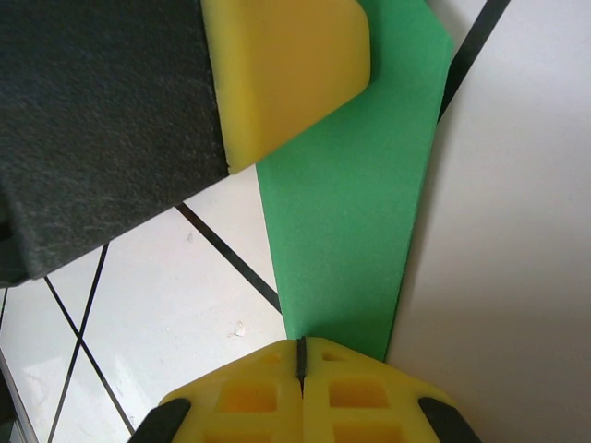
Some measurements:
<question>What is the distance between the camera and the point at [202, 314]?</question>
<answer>Estimated at 12.2 centimeters.</answer>
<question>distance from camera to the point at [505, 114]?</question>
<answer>6.7 centimeters.</answer>
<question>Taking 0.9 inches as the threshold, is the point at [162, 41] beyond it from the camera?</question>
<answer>Yes.</answer>
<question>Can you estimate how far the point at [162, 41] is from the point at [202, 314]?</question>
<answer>I get 9.3 centimeters.</answer>
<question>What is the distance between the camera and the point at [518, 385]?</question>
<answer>6.8 centimeters from the camera.</answer>
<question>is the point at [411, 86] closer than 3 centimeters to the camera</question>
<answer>No.</answer>
